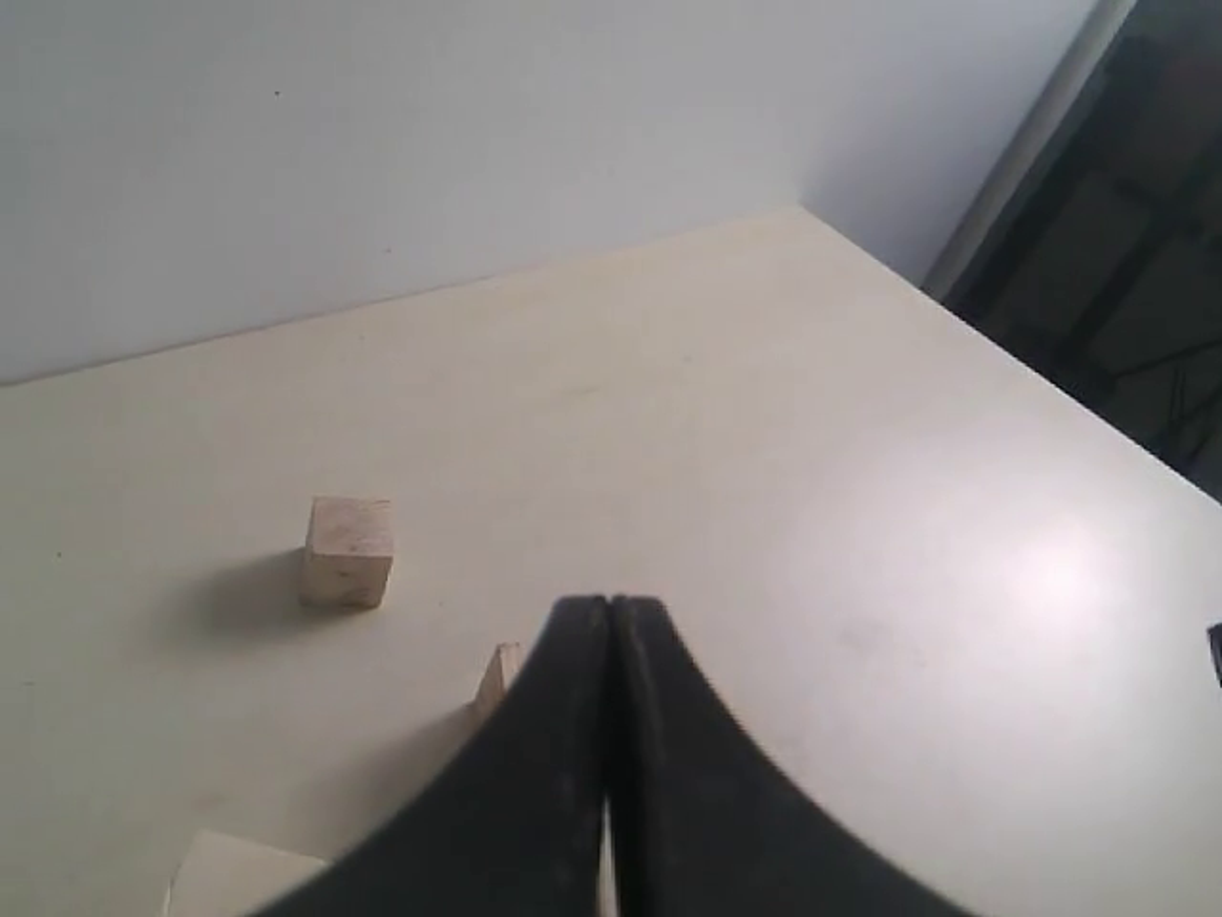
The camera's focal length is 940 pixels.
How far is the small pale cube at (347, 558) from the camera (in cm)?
47.4
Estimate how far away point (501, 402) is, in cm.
64.4
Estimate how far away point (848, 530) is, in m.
0.654
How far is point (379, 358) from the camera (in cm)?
63.8
